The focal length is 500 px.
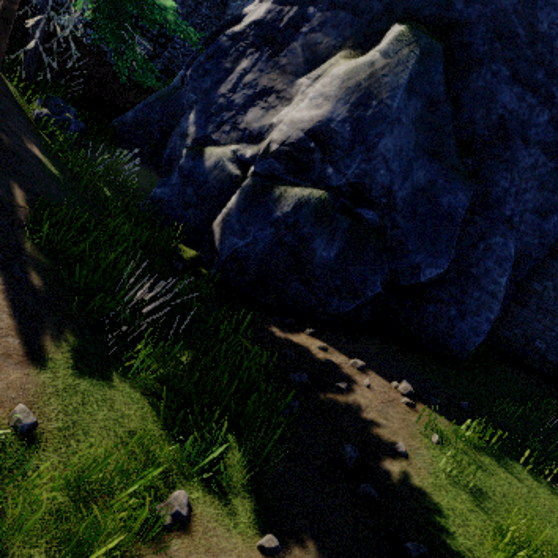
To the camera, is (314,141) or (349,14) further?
(349,14)

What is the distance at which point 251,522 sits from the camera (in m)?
4.91

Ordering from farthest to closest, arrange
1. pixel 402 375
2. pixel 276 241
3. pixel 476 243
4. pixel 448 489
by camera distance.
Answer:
pixel 476 243, pixel 276 241, pixel 402 375, pixel 448 489

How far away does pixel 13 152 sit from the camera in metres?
8.15

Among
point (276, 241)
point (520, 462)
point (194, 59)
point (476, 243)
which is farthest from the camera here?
point (194, 59)

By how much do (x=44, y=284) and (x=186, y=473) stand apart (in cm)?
285

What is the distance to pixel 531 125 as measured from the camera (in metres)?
10.9

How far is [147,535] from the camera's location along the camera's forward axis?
14.5 feet

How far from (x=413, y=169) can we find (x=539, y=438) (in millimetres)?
5728

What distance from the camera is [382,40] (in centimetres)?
1091

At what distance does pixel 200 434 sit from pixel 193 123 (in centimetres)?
811

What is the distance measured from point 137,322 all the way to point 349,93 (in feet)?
20.6

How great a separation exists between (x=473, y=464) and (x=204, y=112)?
9.17 metres

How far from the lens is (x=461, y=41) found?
11.1 m

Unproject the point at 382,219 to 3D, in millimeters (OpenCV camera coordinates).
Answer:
(2080, -1164, 9690)

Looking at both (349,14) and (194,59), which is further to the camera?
(194,59)

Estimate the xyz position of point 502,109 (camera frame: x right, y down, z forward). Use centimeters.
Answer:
(514, -389, 1087)

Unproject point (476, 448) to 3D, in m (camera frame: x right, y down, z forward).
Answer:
(3.07, 2.61, 7.38)

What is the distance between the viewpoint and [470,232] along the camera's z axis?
10760mm

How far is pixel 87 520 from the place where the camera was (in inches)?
159

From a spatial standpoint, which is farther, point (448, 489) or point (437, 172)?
point (437, 172)

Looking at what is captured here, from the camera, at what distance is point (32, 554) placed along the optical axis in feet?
12.8

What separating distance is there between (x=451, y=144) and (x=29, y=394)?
889cm
